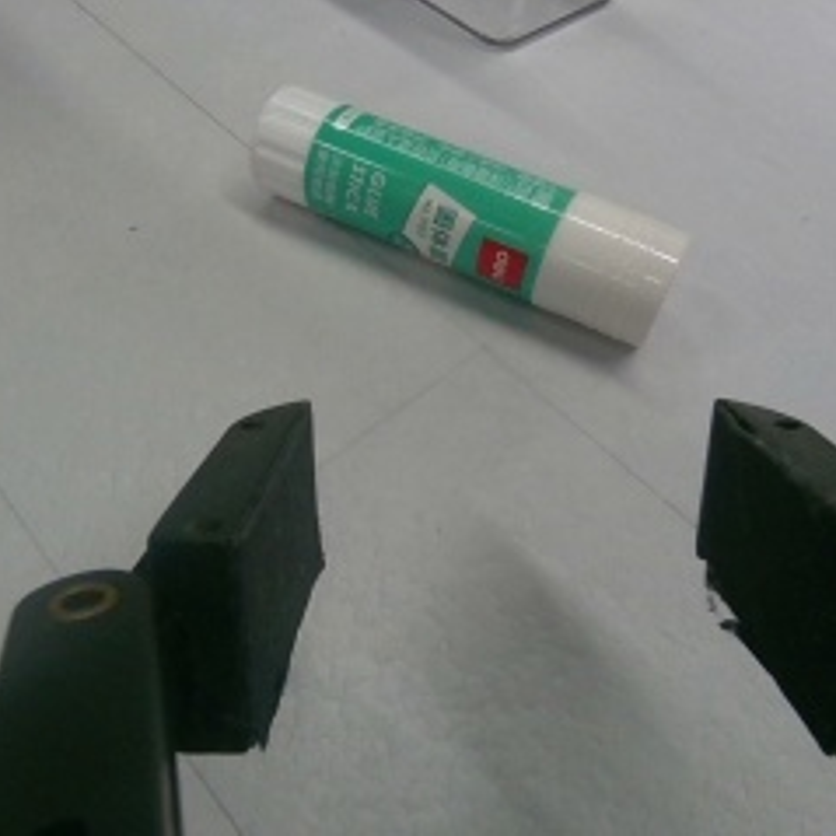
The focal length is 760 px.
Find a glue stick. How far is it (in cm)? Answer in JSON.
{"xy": [575, 253], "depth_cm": 15.3}
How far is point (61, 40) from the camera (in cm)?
21.5
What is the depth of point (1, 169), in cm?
18.3
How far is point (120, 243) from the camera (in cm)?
17.3
